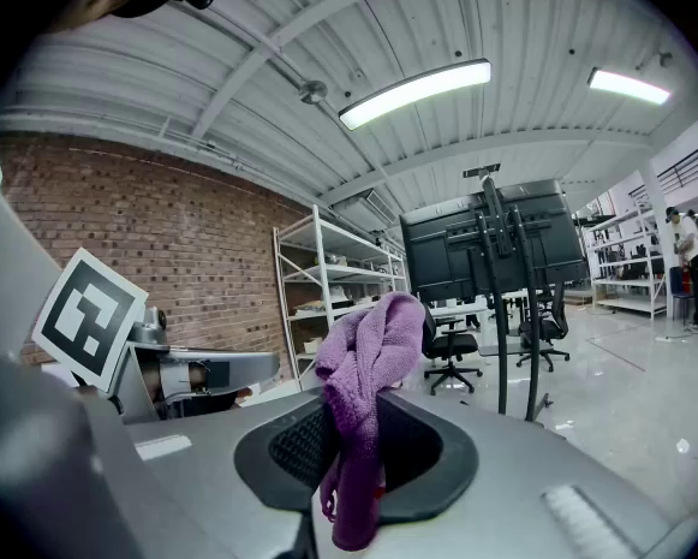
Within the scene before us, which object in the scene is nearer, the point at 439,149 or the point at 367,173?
the point at 439,149

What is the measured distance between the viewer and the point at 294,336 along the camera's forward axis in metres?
1.874

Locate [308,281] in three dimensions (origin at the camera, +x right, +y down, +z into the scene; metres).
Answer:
(-0.512, 0.028, 2.247)

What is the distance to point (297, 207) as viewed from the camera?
236.4cm

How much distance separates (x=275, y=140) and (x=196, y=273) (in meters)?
1.556

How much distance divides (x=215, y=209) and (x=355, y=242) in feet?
5.201

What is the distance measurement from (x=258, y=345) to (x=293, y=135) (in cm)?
215.4

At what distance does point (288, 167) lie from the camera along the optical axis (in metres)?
2.124

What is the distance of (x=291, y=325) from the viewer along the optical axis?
1.874m

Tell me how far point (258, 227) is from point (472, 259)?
1934 mm

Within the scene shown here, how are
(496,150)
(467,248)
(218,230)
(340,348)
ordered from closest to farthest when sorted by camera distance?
(340,348), (467,248), (218,230), (496,150)

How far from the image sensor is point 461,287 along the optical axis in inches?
40.21

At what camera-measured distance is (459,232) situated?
1004mm

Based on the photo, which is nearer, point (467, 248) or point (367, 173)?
point (467, 248)

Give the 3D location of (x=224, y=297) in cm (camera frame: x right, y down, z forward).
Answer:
(-106.1, 13.7, 137.4)

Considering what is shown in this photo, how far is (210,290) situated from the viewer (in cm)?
129.2

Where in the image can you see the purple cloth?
(367, 379)

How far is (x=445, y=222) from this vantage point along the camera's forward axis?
3.710 ft
